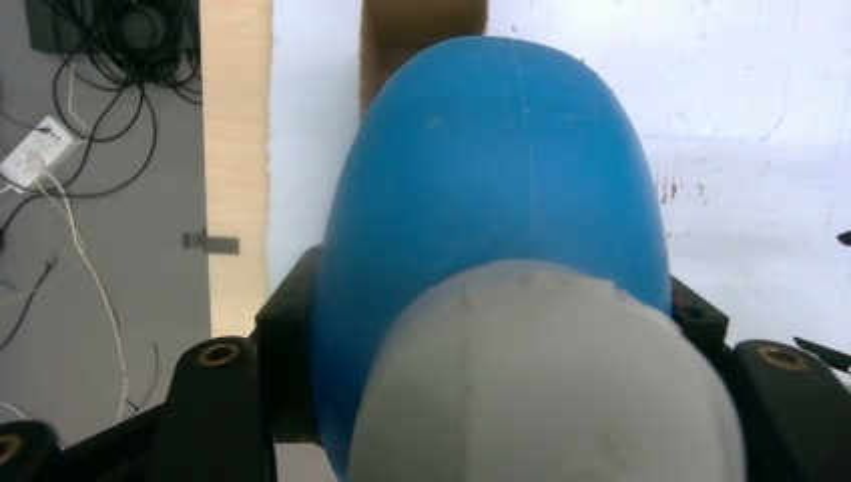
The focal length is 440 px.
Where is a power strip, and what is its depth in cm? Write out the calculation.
Pixel: (43, 149)
Edge pixels: (13, 179), (62, 129)
Apparent size = sqrt((62 - 13)**2 + (179 - 129)**2) = 70 px
Physical size ~ 19.6 cm
Distance from the camera = focal length * physical size / apparent size = 440 * 19.6 / 70 = 123.2 cm
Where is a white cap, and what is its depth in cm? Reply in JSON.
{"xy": [542, 384], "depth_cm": 5.7}
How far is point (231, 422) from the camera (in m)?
0.07
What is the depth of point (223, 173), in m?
0.54
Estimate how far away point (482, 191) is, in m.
0.08
